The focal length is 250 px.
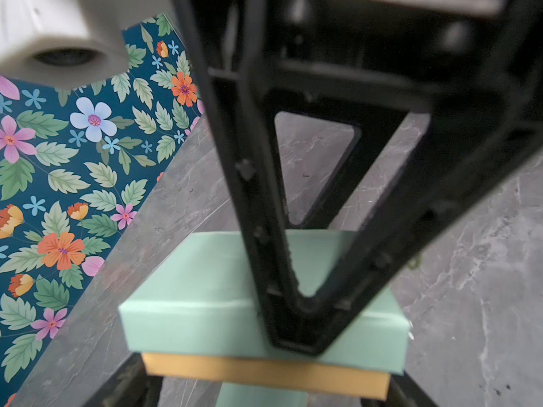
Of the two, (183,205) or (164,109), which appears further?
(164,109)

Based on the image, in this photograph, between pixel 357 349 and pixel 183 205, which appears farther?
pixel 183 205

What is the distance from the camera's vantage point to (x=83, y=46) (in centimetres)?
6.1

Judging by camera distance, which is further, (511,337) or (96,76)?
(511,337)

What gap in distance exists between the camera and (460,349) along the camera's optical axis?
0.631 feet

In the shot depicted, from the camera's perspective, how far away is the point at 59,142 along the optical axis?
0.465 meters

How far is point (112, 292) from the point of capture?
44.0cm

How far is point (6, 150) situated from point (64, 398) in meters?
0.390

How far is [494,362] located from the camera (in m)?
0.181

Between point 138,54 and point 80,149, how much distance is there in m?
0.247

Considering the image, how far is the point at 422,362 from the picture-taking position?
0.649ft

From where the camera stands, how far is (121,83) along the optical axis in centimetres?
54.2

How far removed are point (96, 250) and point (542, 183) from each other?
690 mm

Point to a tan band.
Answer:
[267,374]

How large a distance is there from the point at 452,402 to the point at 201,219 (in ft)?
1.255

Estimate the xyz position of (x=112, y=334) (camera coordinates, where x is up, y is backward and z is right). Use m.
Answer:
(-0.195, -0.379, -0.251)

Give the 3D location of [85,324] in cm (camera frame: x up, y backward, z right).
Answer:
(-20.0, -42.3, -32.8)

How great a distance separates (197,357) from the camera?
0.075 meters
